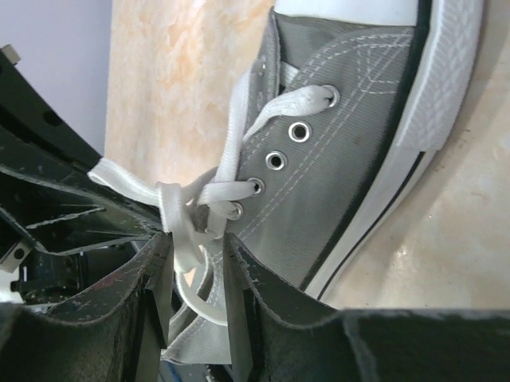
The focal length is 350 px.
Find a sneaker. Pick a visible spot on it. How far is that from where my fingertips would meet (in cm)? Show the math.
Where the fingertips would meet: pixel (195, 240), depth ≈ 14.9 cm
Sneaker: pixel (349, 93), depth ≈ 12.3 cm
Ahead = object depth - fingertip depth = 12.3 - 14.9 = -2.6 cm
Right of the fingertips ≈ 5.6 cm
Down from the fingertips ≈ -5.6 cm
Straight-line distance = √(ahead² + right² + down²) = √((-2.6)² + 5.6² + (-5.6)²) = 8.3 cm
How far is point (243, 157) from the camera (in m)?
0.153
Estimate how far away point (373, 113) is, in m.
0.122
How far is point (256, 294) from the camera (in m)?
0.081
